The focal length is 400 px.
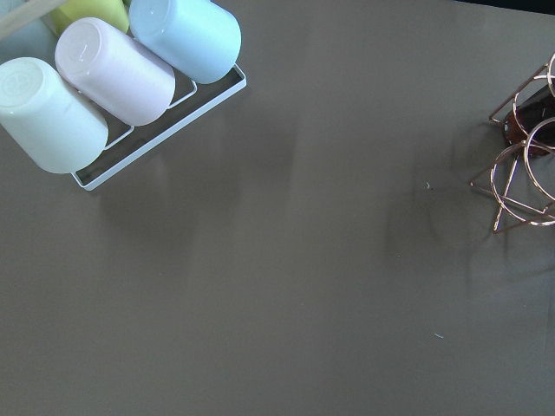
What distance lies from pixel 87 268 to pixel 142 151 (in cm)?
14.5

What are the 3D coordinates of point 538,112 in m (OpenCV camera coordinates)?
(0.268, -0.101, 0.412)

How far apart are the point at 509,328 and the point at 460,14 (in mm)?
393

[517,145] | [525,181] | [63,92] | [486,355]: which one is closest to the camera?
[63,92]

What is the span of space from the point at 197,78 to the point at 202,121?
87 millimetres

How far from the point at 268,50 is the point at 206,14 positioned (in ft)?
0.533

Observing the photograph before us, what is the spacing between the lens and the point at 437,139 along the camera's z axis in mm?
479

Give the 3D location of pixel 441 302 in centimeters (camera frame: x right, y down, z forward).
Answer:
(17.5, 9.8, 43.1)

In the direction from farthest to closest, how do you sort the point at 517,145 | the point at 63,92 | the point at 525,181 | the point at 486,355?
the point at 525,181, the point at 486,355, the point at 517,145, the point at 63,92

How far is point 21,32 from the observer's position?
36.0 centimetres

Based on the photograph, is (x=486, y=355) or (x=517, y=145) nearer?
(x=517, y=145)

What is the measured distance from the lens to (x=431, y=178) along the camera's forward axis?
467 millimetres

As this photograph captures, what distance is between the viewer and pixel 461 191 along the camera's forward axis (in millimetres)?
463

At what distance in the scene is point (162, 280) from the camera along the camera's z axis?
437 millimetres

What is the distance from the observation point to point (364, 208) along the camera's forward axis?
457 mm

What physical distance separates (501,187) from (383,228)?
147 mm

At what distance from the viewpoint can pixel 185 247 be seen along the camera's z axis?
0.446 meters

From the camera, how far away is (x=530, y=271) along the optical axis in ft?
1.442

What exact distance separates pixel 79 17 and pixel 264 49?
0.709 feet

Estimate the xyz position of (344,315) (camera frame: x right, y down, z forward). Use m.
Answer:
(0.071, 0.111, 0.427)

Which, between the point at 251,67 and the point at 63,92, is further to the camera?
the point at 251,67

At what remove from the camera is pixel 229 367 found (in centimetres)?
41.4

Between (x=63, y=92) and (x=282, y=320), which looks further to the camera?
(x=282, y=320)
